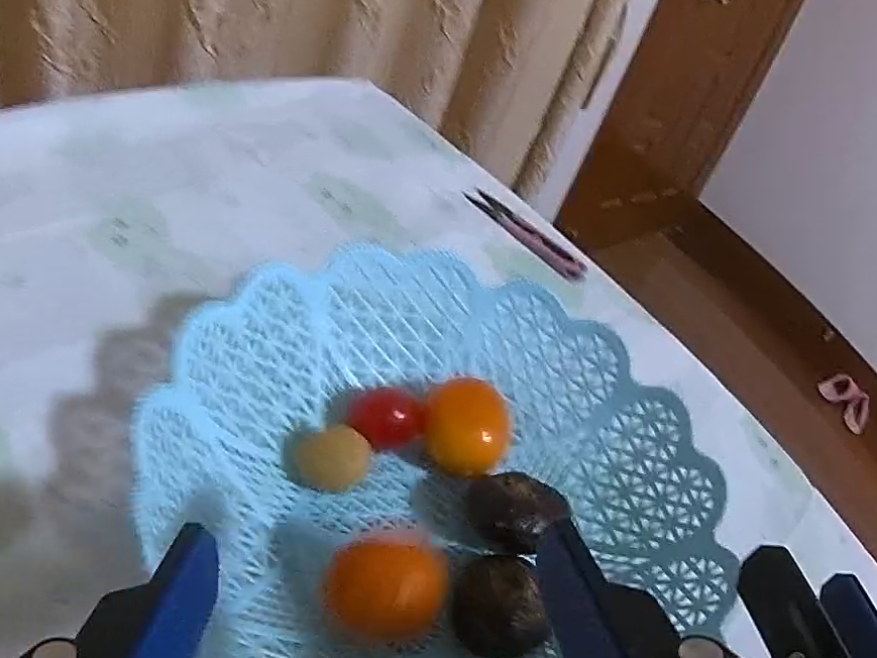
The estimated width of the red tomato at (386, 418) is 1 in.
